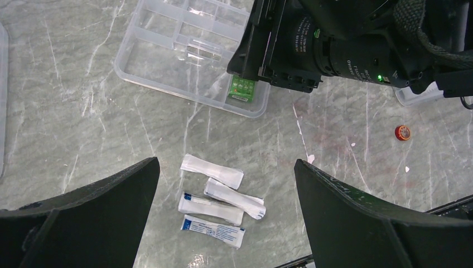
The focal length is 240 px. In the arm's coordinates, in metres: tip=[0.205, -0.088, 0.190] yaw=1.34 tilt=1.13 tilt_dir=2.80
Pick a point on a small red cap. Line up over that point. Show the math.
Small red cap: pixel (401, 131)
Going straight down, the gripper lands at: (199, 178)
Gap right in the image ~ 0.331 m
Gap up in the image ~ 0.086 m
Image right, in the arm's axes = (cos(yaw), sin(yaw)) = (cos(1.34), sin(1.34)) = (0.229, 0.973)
Image up, in the arm's axes = (-sin(yaw), cos(yaw)) = (-0.973, 0.229)
Move = gap right * image right + gap up * image up = 0.331 * (0.229, 0.973) + 0.086 * (-0.973, 0.229) = (-0.008, 0.342) m
Target = tip + move = (0.205, -0.088) + (-0.008, 0.342) = (0.197, 0.254) m
Distance to move = sqrt((-0.008)**2 + 0.342**2) = 0.342 m
Lined up already (within 0.02 m)? 0.342 >= 0.02, so no
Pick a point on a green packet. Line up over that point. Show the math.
Green packet: pixel (242, 86)
Going straight down, the gripper lands at: (199, 178)
Gap right in the image ~ 0.050 m
Gap up in the image ~ 0.127 m
Image right, in the arm's axes = (cos(yaw), sin(yaw)) = (cos(1.34), sin(1.34)) = (0.229, 0.973)
Image up, in the arm's axes = (-sin(yaw), cos(yaw)) = (-0.973, 0.229)
Move = gap right * image right + gap up * image up = 0.050 * (0.229, 0.973) + 0.127 * (-0.973, 0.229) = (-0.112, 0.078) m
Target = tip + move = (0.205, -0.088) + (-0.112, 0.078) = (0.093, -0.010) m
Distance to move = sqrt((-0.112)**2 + 0.078**2) = 0.136 m
Lined up already (within 0.02 m)? 0.136 >= 0.02, so no
